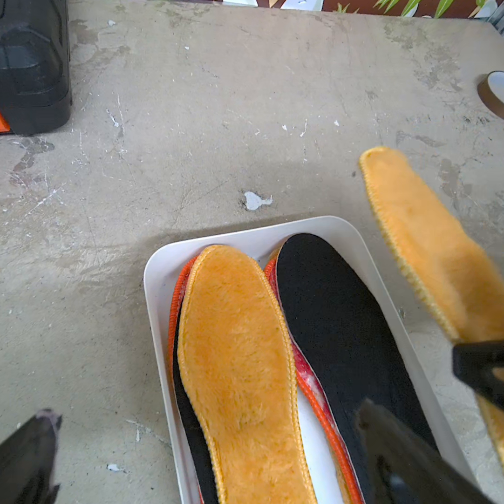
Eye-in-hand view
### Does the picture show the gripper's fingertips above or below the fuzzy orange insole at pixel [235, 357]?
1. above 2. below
2

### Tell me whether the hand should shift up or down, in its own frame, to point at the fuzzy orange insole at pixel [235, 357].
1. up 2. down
2

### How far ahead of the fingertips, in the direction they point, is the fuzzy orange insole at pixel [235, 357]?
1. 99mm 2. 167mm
1

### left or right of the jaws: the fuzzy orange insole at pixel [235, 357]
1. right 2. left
1

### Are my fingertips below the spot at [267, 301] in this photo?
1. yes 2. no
1

